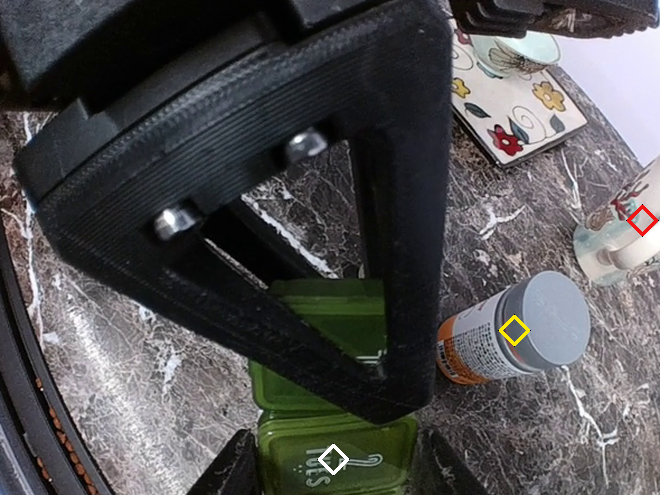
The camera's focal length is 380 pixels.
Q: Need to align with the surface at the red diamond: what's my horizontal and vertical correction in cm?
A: right: 24.9 cm, up: 0.7 cm
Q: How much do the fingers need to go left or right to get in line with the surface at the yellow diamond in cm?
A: right: 8.9 cm
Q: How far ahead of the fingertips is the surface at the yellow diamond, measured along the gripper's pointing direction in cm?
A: 8.0 cm
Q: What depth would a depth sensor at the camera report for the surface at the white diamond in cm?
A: 8.8 cm
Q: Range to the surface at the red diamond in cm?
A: 24.2 cm
